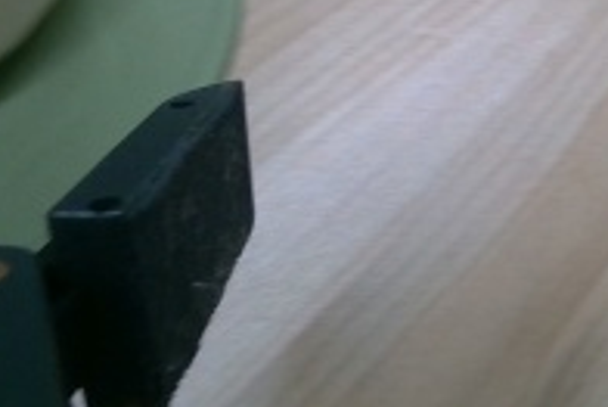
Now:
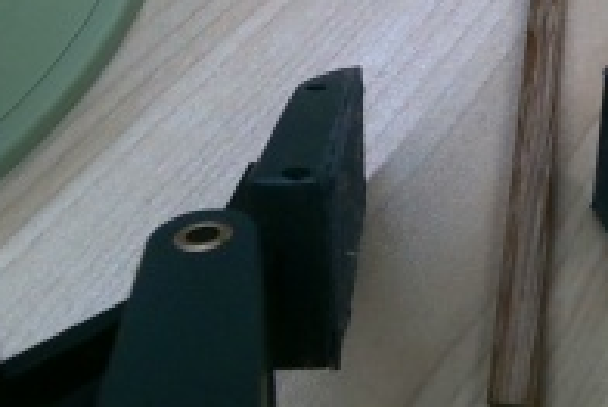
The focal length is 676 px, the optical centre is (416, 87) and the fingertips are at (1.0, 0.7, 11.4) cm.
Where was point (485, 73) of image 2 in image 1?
[516, 203]
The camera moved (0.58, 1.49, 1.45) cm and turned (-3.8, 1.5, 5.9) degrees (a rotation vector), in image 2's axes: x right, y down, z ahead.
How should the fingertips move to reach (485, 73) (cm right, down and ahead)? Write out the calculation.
Same point in image 1: (516, 203)
Lens distortion: small
With the camera's turn undone = (516, 203) rotated by (3.8, -1.5, -5.9) degrees = (506, 147)
Parallax in y = 147 - 73 = 74 px
Pixels from centre = 147 - 87 = 60 px
Depth = (focal length * move down - pixels from centre * move ahead) / parallax = (676 * 1.49 - 60 * 1.45) / 74 = (1007.24 - 87) / 74 = 920.24 / 74 = 12.4 cm
Right of the camera = (x - centre x) * depth / focal length = (485 - 416) * 12.4 / 676 = 1.3 cm
Down from the camera = (y - centre y) * depth / focal length = (73 - 87) * 12.4 / 676 = -0.3 cm
Offset = (right, down, depth) - fingertips = (1.3, -0.3, 12.4) - (1.0, 0.7, 11.4) = (0.3, -1.0, 1.0) cm
Between the fingers? maybe
